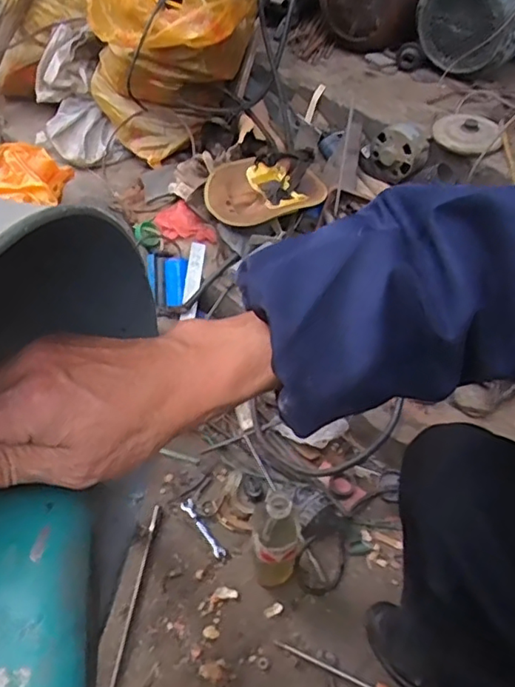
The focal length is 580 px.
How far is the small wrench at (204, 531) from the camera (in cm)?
97.4
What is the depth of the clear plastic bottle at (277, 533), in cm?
85.4
